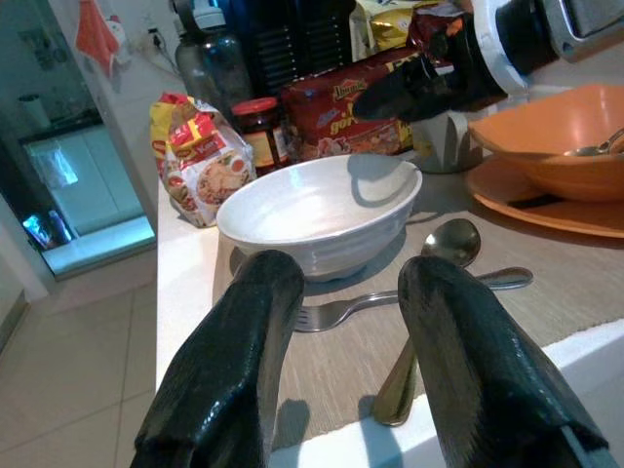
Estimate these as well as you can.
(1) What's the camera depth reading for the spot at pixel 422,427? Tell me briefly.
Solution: Roughly 193mm from the viewpoint.
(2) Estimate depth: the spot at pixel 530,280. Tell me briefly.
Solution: Depth: 263mm.
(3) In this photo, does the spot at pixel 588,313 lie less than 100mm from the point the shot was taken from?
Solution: No
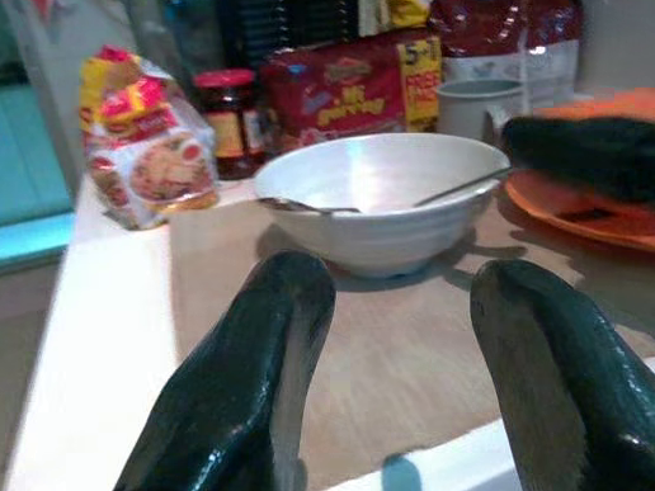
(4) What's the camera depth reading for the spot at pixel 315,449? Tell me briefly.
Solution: Roughly 217mm from the viewpoint.
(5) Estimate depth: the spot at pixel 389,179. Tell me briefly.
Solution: Depth: 401mm.
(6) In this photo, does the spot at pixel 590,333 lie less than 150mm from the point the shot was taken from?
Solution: Yes
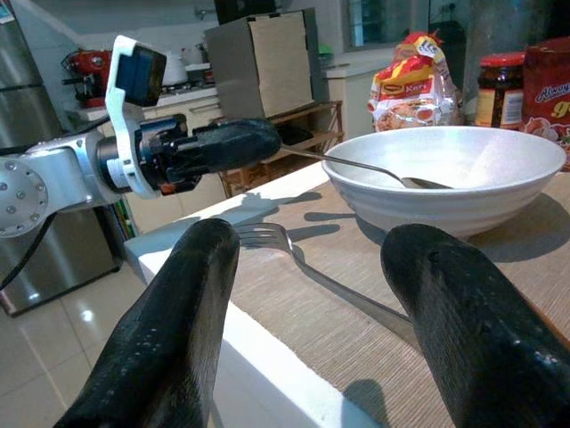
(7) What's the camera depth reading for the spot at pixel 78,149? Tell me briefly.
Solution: Roughly 267mm from the viewpoint.
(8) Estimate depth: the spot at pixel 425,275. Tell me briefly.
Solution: Depth: 79mm.
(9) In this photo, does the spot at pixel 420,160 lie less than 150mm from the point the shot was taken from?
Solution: No
